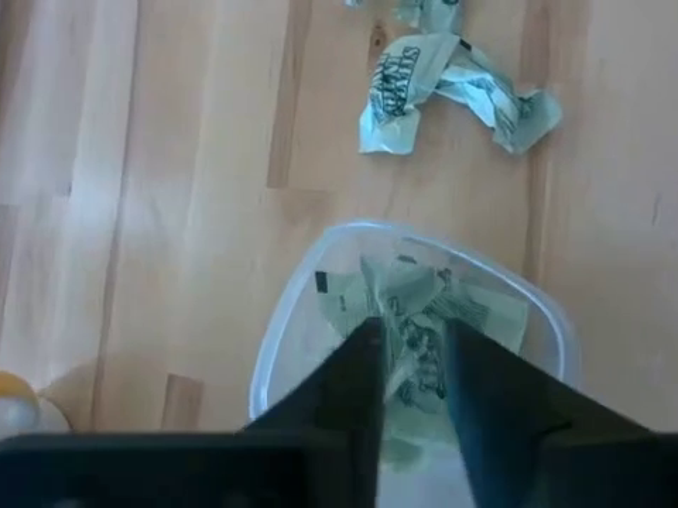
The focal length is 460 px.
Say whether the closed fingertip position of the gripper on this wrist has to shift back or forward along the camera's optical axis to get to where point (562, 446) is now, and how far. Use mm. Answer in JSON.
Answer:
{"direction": "back", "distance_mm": 59}

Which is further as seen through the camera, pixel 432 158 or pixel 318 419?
pixel 432 158

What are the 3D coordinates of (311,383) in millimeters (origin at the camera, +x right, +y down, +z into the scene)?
(-4, 20, 73)

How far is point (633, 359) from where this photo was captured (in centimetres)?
15.0

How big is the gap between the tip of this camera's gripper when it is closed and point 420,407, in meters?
0.025

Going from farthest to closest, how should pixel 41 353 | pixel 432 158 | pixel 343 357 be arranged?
pixel 41 353 → pixel 432 158 → pixel 343 357

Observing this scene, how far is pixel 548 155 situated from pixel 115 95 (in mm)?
231

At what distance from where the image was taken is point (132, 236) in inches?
9.88

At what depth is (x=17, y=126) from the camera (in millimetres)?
296

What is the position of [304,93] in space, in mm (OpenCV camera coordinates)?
(-15, -74, 212)

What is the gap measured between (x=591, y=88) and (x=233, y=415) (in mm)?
205

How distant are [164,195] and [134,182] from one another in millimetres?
22

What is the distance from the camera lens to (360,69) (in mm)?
201

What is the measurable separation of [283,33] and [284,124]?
4.5cm

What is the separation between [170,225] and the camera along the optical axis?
240mm

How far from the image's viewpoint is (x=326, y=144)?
205mm

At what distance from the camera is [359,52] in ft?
0.662

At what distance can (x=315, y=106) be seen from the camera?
0.209m

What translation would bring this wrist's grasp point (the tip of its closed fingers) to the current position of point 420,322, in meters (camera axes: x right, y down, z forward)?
(0.005, -0.001, 0.019)

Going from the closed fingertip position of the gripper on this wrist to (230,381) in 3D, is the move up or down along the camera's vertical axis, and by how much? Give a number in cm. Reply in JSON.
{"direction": "down", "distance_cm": 4.0}

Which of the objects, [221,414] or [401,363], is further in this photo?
[221,414]

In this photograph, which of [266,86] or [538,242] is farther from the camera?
[266,86]

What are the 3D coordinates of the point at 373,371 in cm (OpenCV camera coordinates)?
(0.6, 2.0, 7.7)

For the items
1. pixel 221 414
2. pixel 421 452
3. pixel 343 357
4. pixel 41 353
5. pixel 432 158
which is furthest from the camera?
pixel 41 353

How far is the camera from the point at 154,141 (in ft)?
0.815

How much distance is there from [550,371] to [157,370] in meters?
0.186

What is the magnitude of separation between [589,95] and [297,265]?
13.6cm
